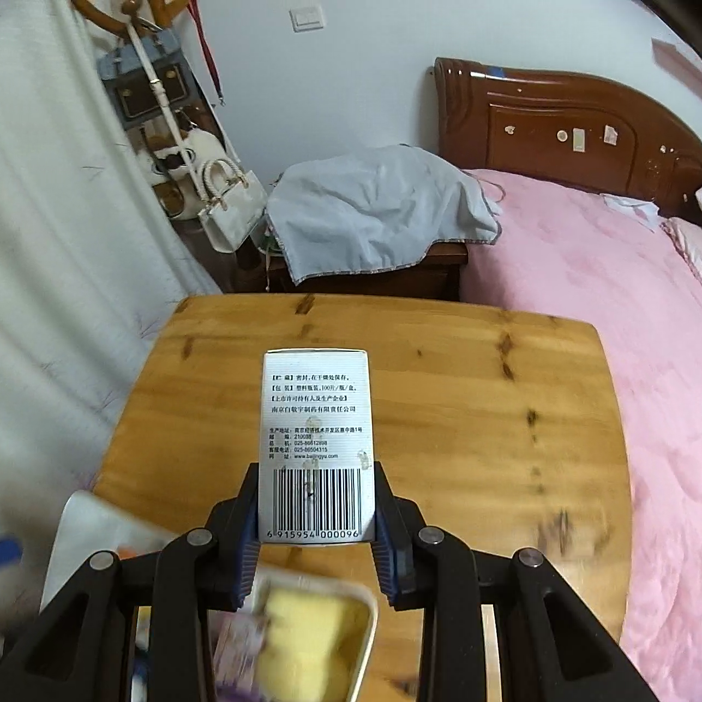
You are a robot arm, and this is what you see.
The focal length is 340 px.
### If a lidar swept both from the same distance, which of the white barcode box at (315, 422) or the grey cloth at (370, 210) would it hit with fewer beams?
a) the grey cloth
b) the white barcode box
b

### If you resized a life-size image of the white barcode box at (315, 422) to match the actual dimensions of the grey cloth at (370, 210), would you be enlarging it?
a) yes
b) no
a

